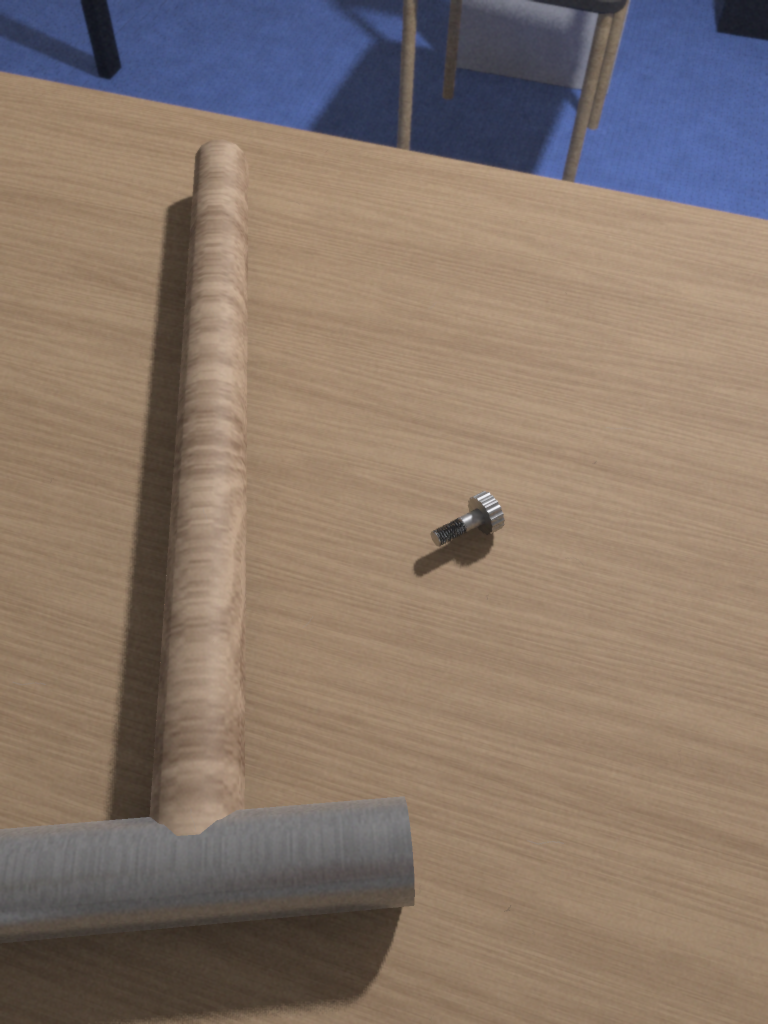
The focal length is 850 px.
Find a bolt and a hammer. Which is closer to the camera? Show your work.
Bolt: at (476, 516), depth ≈ 28.9 cm
Hammer: at (203, 684), depth ≈ 23.4 cm
Comparison: 23.4 < 28.9
Closer: hammer
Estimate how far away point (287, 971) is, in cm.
21.7
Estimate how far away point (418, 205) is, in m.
0.406
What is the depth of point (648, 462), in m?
0.318
